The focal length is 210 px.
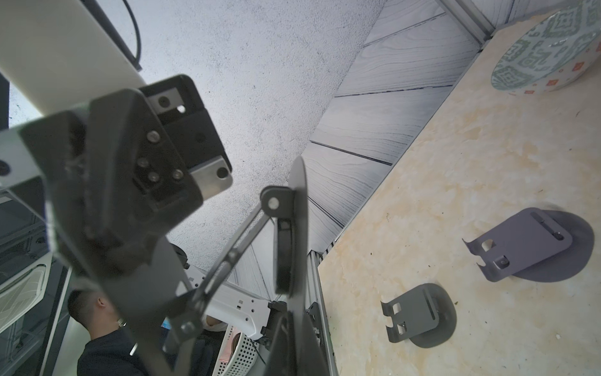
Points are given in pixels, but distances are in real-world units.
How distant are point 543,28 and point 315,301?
0.611 meters

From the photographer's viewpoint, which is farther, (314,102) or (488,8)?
(314,102)

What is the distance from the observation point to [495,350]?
21.9 centimetres

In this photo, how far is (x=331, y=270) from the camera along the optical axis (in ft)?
1.771

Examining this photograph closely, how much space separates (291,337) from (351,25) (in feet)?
2.964

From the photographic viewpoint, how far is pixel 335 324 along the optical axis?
1.424 feet

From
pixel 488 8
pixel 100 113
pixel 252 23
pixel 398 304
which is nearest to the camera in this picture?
pixel 100 113

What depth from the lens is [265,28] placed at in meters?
0.723

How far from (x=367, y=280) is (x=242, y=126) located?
632 millimetres

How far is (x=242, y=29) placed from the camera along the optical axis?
71.2 centimetres

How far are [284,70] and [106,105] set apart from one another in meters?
0.765

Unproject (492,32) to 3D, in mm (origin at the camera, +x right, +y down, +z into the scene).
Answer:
(428, -322, 504)

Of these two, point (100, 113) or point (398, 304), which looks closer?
point (100, 113)

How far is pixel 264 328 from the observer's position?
429mm

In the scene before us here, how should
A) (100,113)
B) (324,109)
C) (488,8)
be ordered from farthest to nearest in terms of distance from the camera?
1. (324,109)
2. (488,8)
3. (100,113)

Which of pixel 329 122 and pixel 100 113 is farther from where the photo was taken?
pixel 329 122

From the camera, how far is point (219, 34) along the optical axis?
2.309ft

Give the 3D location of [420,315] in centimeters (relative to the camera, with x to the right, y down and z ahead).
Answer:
(16.3, 16.2, 28.6)

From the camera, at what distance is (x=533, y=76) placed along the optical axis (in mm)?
315

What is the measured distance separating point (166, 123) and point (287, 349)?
0.388 ft

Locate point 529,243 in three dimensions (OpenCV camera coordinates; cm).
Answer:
(24.4, 5.5, 23.0)

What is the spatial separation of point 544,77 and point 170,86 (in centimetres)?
45.4

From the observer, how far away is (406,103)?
0.575 meters
